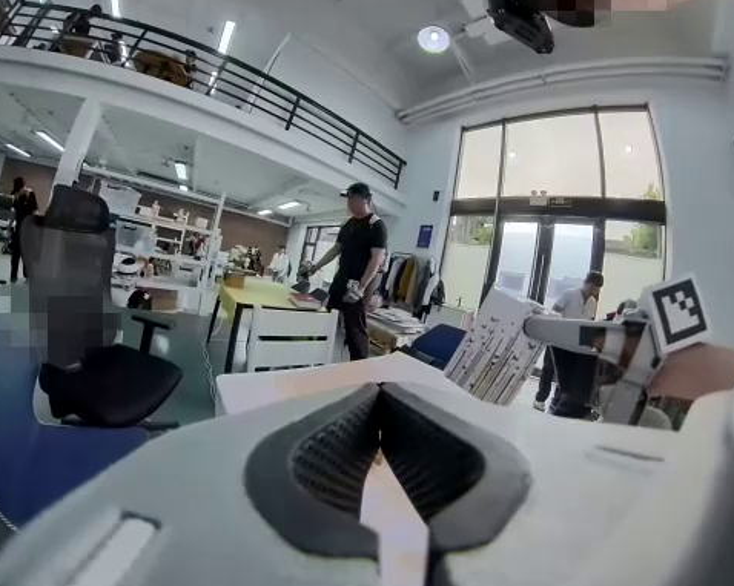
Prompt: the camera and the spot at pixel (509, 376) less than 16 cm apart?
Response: no

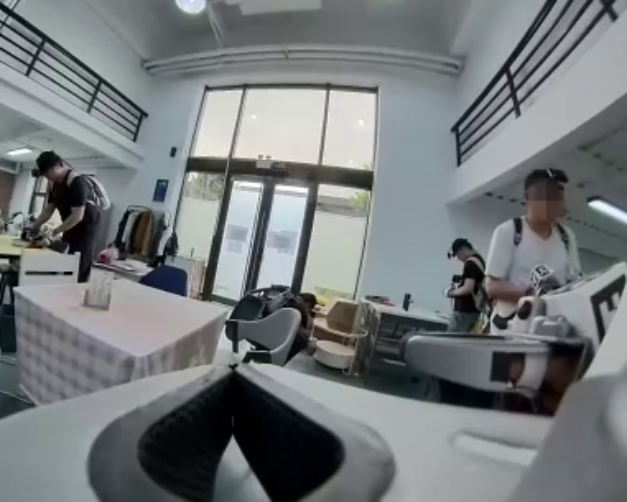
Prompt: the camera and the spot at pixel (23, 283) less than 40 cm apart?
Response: no

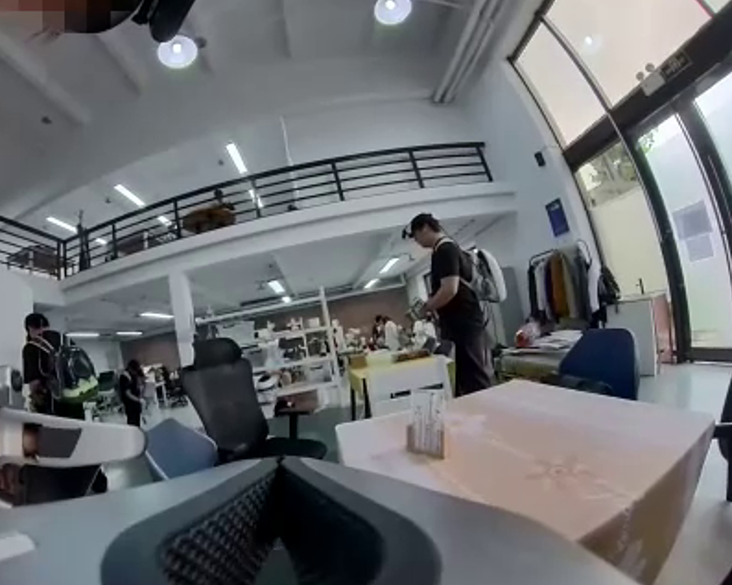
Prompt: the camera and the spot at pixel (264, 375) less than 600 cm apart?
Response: yes

